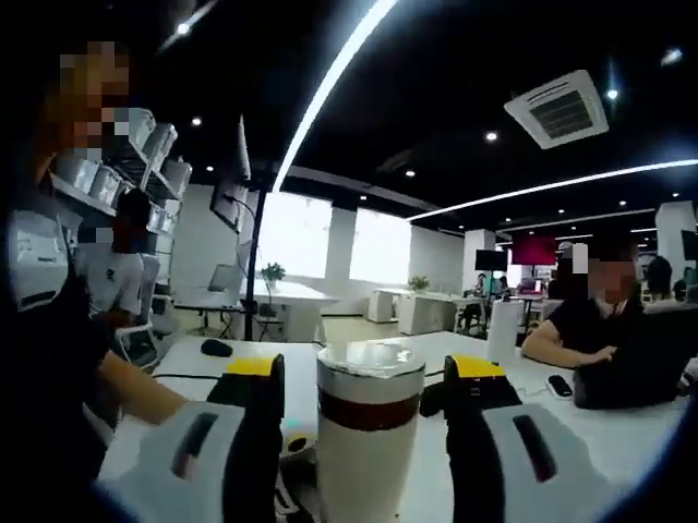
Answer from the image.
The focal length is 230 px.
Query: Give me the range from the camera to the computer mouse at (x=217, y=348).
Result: 51cm.
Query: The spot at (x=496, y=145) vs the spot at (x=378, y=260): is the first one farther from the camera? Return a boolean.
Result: False
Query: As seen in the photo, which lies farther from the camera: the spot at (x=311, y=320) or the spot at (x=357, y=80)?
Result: The spot at (x=311, y=320).
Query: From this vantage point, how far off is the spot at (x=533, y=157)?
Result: 252cm.
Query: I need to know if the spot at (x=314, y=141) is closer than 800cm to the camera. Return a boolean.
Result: True
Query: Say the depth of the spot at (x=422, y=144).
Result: 302cm.
